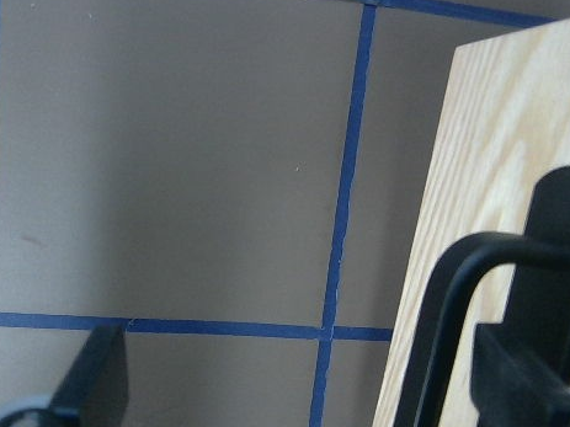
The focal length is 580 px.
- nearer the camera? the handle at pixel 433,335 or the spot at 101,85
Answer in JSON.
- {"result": "handle at pixel 433,335"}
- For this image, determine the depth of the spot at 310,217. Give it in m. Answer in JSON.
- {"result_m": 0.407}
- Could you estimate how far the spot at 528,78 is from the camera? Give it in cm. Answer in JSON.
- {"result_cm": 21.5}
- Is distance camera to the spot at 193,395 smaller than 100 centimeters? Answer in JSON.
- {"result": true}
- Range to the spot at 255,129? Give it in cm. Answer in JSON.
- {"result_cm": 38.8}
